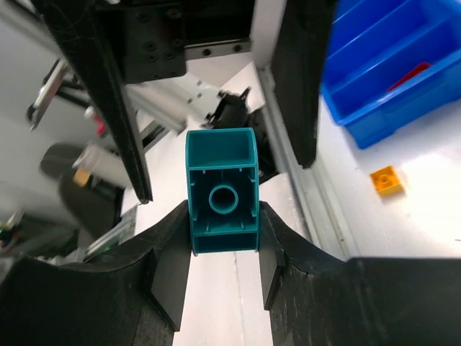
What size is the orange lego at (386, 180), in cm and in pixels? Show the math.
True size ≈ 3.9 cm
Edge pixels: (381, 168), (392, 195)
Apparent size = √((392 − 381)² + (195 − 168)²) = 29 px
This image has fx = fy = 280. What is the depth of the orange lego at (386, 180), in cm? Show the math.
Depth = focal length × true size ÷ apparent size = 280 × 3.9 ÷ 29 = 37.7 cm
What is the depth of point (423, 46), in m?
0.405
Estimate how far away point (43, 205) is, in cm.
253.1
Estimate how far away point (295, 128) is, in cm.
15.4
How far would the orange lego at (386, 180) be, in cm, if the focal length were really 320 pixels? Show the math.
Depth = focal length × true size ÷ apparent size = 320 × 3.9 ÷ 29 = 43.0 cm
